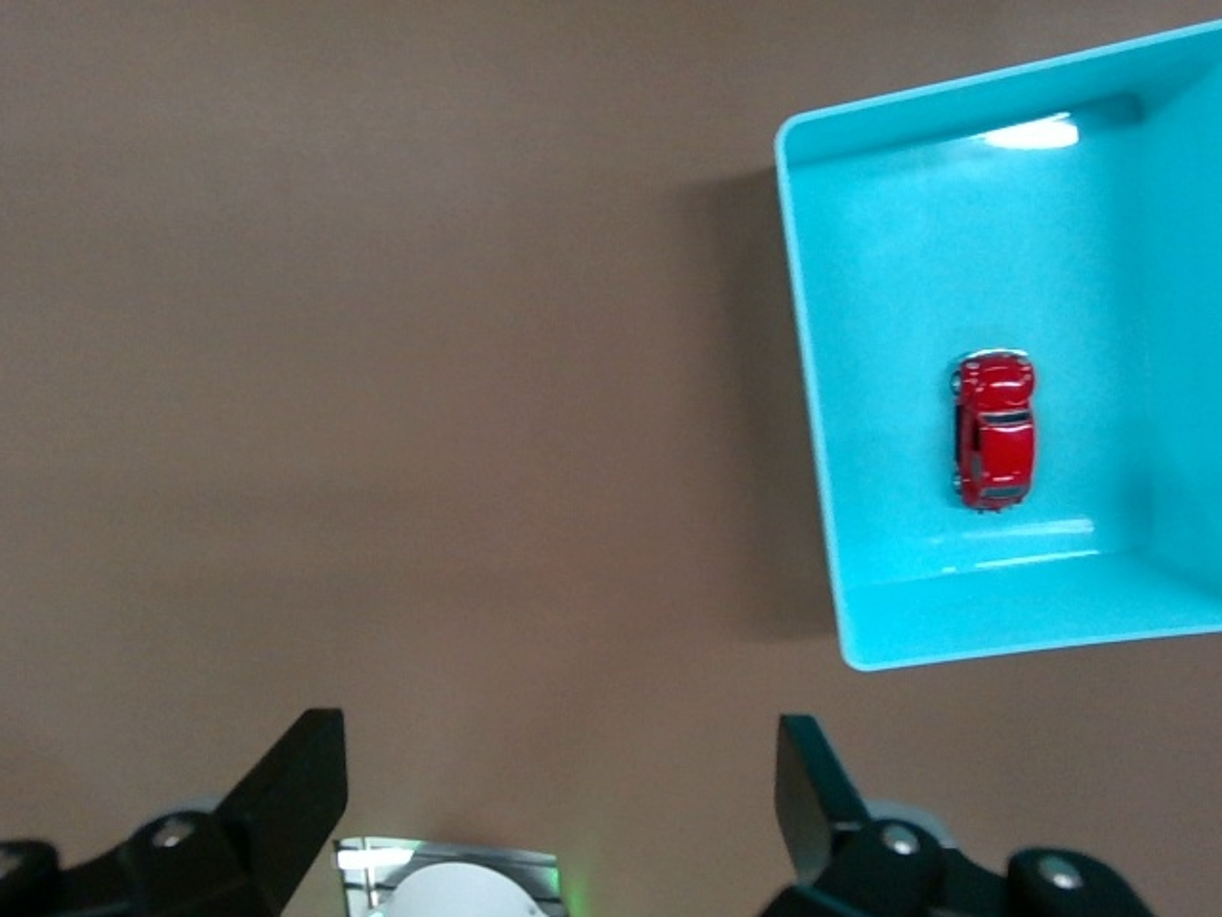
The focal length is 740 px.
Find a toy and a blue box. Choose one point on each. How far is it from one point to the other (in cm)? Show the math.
Toy: pixel (995, 381), depth ~ 47.4 cm
Blue box: pixel (1028, 209), depth ~ 46.7 cm
Gap across the image ~ 11.1 cm
Depth gap = 47.4 - 46.7 = 0.7 cm
Straight-line distance = sqrt(gap across the image**2 + depth gap**2) = sqrt(11.1**2 + 0.7**2) = 11.1 cm
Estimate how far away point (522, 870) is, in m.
0.636
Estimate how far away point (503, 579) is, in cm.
57.1
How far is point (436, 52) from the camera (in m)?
0.485
